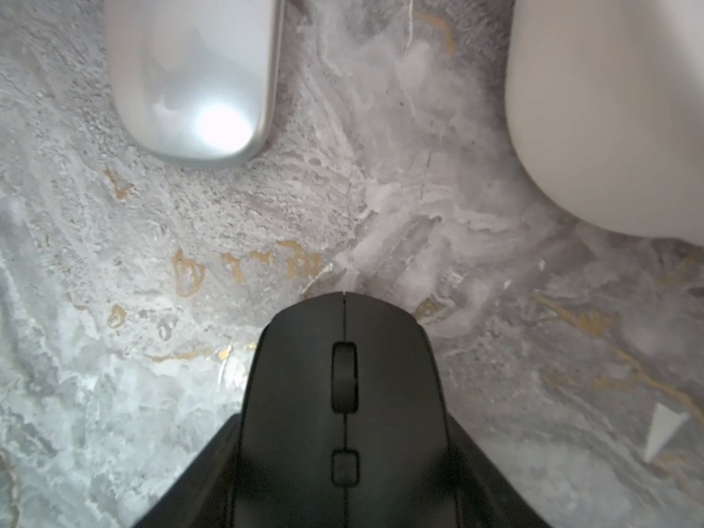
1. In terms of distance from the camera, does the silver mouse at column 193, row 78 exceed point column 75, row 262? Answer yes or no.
no
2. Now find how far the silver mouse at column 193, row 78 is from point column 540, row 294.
0.131 metres
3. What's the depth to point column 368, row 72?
0.105 metres
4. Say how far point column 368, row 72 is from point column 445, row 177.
0.045 metres
